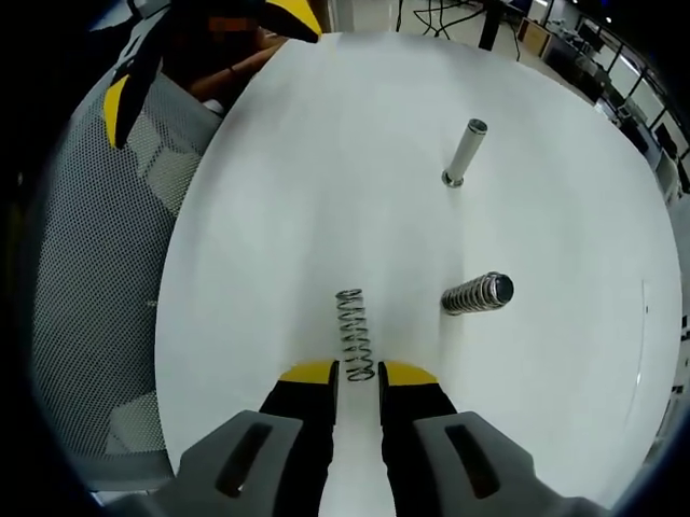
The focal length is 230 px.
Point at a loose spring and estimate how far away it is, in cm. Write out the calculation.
Position in the image: (355, 335)
Edge pixels: (341, 337), (368, 333)
Size in pixels = √((368 − 341)² + (337 − 333)²) = 27 px
True size ≈ 1.6 cm
Depth = focal length × true size / size in pixels = 230 × 1.6 / 27 = 13.6 cm
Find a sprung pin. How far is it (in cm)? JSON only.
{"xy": [477, 294], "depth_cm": 8.7}
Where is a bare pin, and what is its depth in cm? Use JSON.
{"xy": [464, 151], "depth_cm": 11.6}
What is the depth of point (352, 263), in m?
0.14
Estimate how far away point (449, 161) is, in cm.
15.6
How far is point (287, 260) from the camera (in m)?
0.14
